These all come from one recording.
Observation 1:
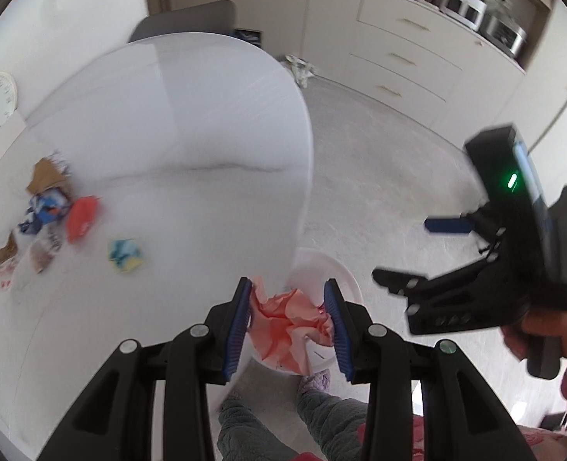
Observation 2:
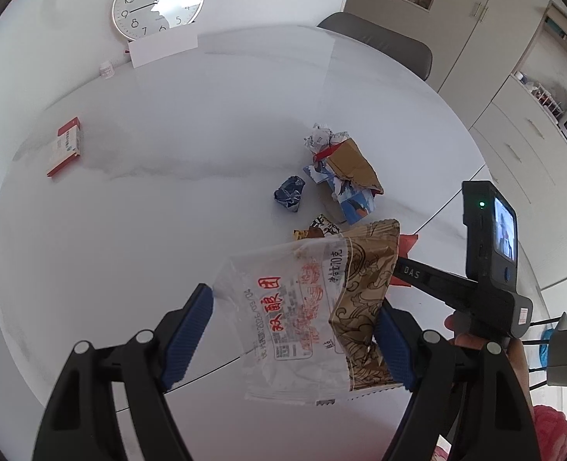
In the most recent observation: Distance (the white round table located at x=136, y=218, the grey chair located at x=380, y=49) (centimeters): 94.8
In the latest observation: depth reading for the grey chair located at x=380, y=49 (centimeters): 65.0
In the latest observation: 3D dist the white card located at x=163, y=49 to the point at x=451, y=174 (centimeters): 75.2
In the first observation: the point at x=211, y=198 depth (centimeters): 26.3
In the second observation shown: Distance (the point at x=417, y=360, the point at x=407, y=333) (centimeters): 1.2
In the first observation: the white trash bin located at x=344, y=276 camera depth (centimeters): 46.9
